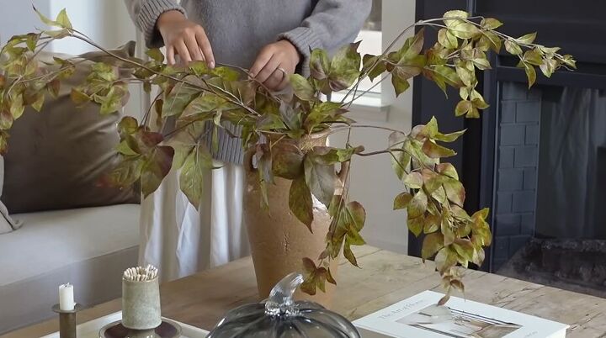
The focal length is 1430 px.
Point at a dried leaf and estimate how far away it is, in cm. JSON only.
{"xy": [195, 174], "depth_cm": 275.9}
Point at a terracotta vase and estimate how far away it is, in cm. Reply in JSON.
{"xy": [284, 232], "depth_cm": 341.5}
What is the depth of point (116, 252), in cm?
488.4
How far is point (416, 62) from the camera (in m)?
3.04
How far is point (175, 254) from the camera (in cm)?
436.5
